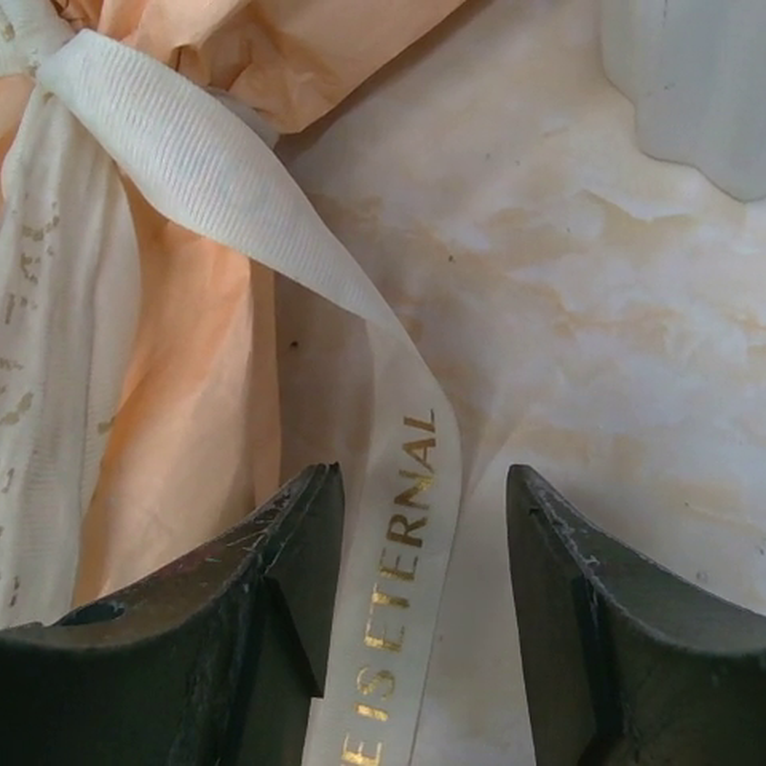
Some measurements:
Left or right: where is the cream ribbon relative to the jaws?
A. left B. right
A. left
